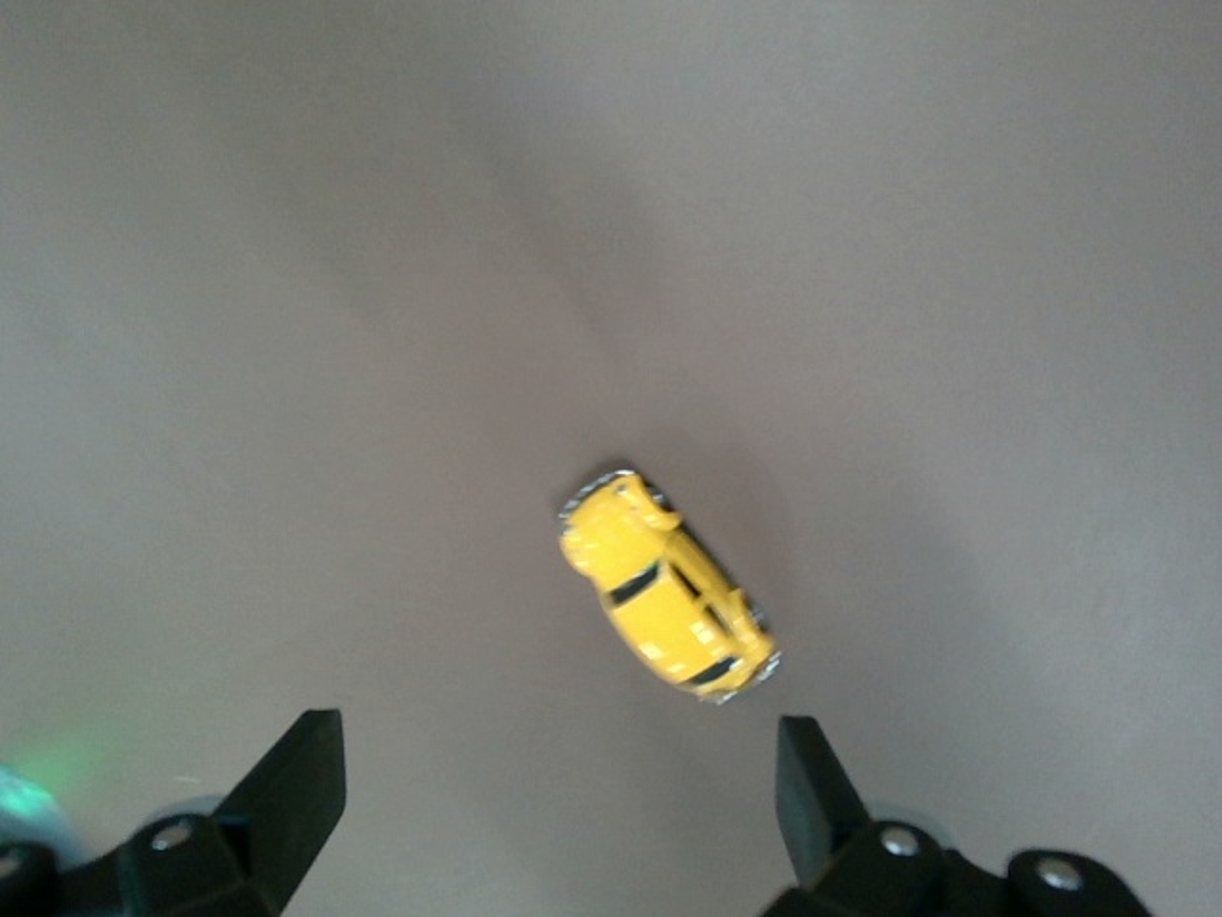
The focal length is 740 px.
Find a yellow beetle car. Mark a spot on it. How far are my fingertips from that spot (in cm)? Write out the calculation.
Where the fingertips would meet: at (567, 730), depth ≈ 16.4 cm
Yellow beetle car: at (673, 602), depth ≈ 29.6 cm
Forward = object depth − fingertip depth = 29.6 − 16.4 = 13.2 cm
Right of the fingertips ≈ 3.4 cm
Down from the fingertips ≈ -0.3 cm
Total distance = √(forward² + right² + down²) = √(13.2² + 3.4² + (-0.3)²) = 13.6 cm
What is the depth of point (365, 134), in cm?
30.0
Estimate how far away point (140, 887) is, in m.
0.095
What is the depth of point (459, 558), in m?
0.351
